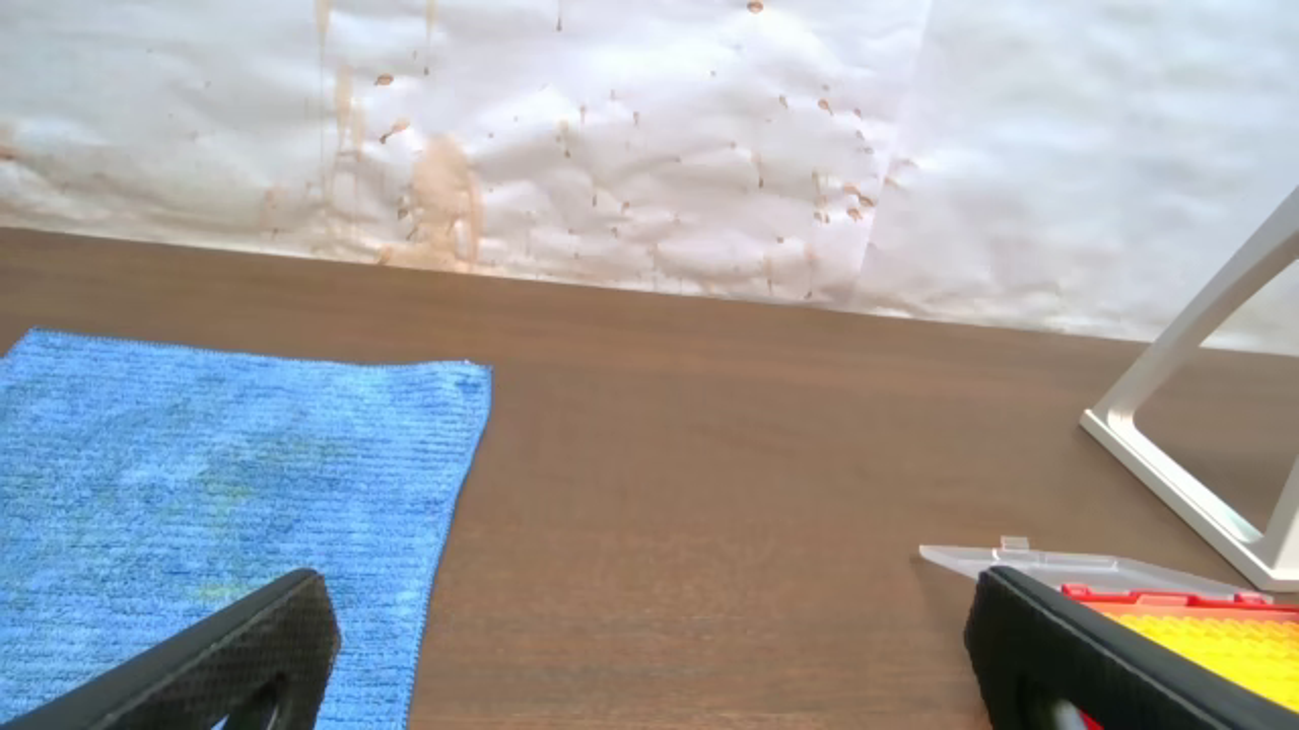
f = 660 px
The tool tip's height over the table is 0.169 m.
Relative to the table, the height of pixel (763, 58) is 0.210 m.
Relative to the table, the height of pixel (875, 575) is 0.000 m.
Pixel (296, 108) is 0.126 m above the table.
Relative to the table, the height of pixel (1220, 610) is 0.059 m.
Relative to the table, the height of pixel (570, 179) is 0.093 m.
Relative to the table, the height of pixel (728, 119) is 0.160 m.
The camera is 0.248 m above the table.
